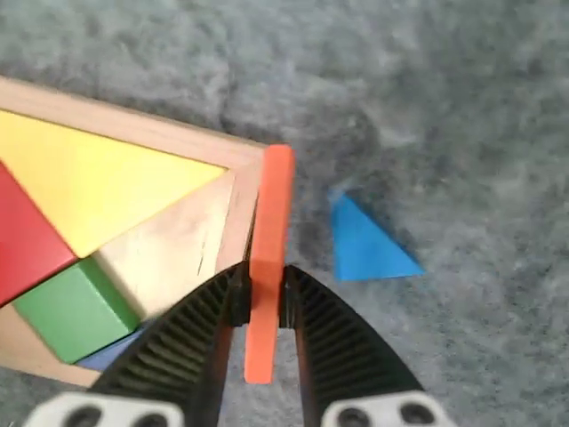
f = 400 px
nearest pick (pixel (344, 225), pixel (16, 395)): Pixel (344, 225)
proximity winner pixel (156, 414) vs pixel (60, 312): Pixel (156, 414)
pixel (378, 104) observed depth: 5.6 in
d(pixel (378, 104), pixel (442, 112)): 0.9 in
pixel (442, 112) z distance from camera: 5.6 in
